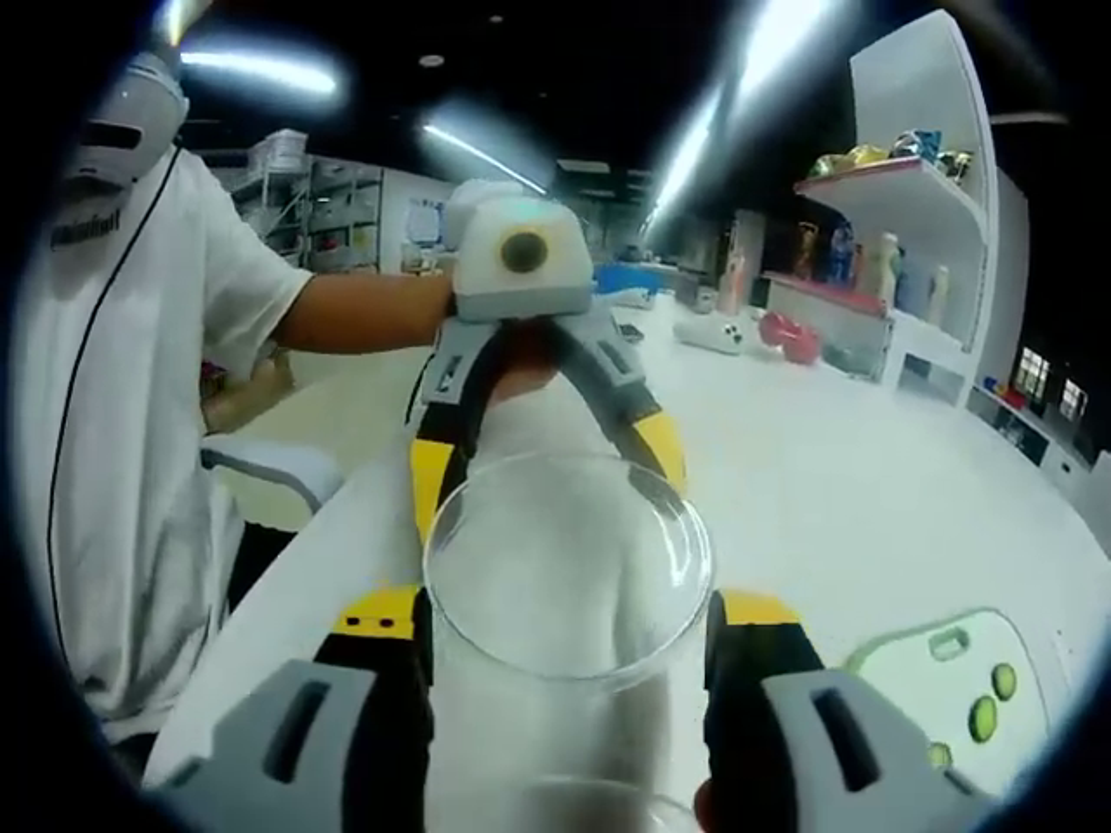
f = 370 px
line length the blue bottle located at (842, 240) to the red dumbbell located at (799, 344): 48 centimetres.
